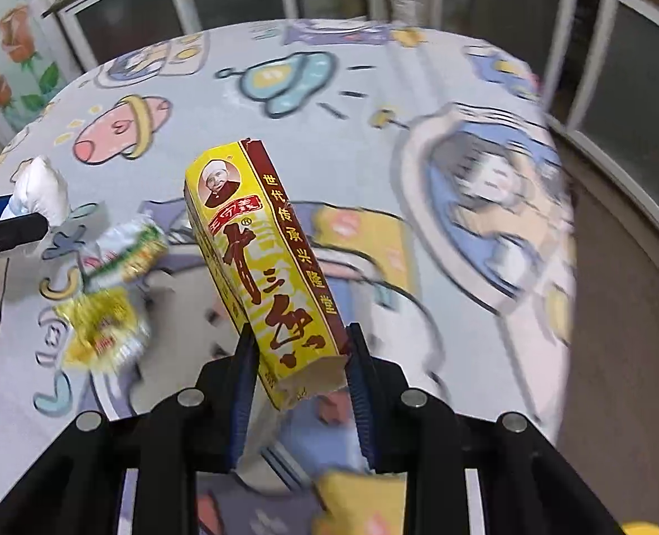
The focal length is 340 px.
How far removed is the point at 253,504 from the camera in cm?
15.6

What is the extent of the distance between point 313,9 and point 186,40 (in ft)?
3.71

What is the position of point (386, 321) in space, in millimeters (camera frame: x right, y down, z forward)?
(36, 34, 211)

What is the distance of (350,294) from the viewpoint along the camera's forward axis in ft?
0.73

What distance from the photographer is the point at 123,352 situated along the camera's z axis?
0.18 meters

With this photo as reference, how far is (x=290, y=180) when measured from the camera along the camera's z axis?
0.28 metres

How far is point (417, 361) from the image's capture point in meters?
0.20

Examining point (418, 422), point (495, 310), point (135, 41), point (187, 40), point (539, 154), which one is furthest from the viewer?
point (135, 41)

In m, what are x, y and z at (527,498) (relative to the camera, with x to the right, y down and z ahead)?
(0.040, 0.046, 0.048)

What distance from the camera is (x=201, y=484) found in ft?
0.53

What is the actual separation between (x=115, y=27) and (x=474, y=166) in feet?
4.62

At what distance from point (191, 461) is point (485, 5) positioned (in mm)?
1404

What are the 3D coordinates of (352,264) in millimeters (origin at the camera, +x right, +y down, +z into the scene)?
(16, -2, 234)

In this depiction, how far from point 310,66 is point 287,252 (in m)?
0.36

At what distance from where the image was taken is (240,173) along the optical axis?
14.0cm

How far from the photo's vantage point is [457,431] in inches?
2.69

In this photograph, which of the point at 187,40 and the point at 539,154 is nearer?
the point at 539,154

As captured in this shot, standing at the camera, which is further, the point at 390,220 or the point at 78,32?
the point at 78,32

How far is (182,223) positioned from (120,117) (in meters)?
0.26

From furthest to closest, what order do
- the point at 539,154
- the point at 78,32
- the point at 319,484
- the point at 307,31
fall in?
the point at 78,32, the point at 307,31, the point at 539,154, the point at 319,484

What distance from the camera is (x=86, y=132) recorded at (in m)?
0.37

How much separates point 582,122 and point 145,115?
1.18 meters
